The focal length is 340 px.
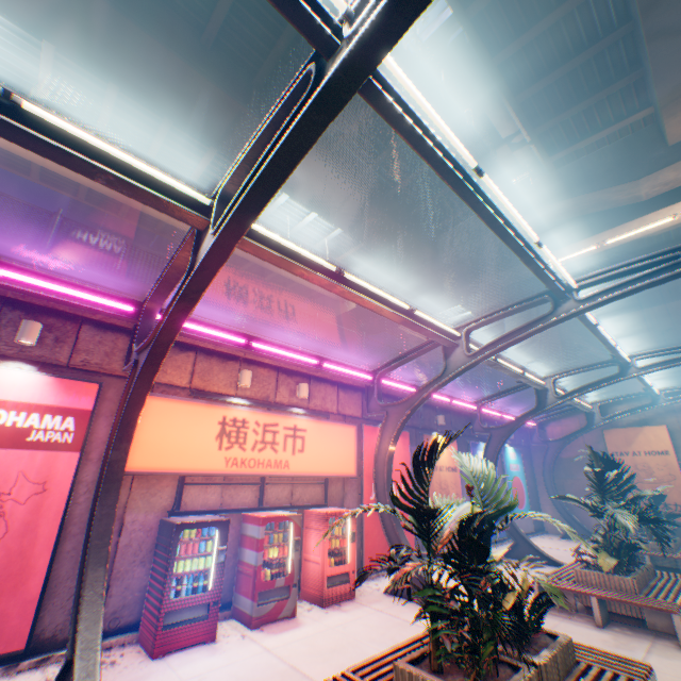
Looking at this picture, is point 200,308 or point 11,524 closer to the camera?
point 11,524

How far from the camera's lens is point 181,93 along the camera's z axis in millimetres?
10570

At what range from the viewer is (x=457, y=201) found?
1689cm

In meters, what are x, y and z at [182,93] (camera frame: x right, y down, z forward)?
(-4.91, -7.68, 10.57)

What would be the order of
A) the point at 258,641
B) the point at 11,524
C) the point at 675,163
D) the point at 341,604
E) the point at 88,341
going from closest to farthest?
1. the point at 11,524
2. the point at 258,641
3. the point at 88,341
4. the point at 341,604
5. the point at 675,163

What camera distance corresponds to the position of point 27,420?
6055mm

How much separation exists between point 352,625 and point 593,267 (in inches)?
1152

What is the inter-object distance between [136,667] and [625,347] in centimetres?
2459

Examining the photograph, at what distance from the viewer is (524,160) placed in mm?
30516

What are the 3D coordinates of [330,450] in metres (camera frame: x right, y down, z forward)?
(-0.31, 3.35, 10.36)

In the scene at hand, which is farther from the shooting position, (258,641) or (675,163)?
(675,163)

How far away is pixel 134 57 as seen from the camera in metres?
9.70

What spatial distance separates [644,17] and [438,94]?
675 cm

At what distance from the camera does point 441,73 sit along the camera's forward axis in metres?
14.5

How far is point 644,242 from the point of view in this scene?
19234mm

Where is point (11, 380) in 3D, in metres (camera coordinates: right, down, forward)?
(-5.85, 0.71, 6.05)

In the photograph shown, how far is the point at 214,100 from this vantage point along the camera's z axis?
1077 centimetres

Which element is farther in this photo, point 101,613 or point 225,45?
point 225,45

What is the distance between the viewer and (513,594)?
12.8 ft

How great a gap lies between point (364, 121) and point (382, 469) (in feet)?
40.5

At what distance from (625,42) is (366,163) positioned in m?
8.85

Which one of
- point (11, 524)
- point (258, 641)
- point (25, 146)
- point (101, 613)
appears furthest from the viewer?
point (258, 641)

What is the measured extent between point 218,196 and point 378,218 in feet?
38.4
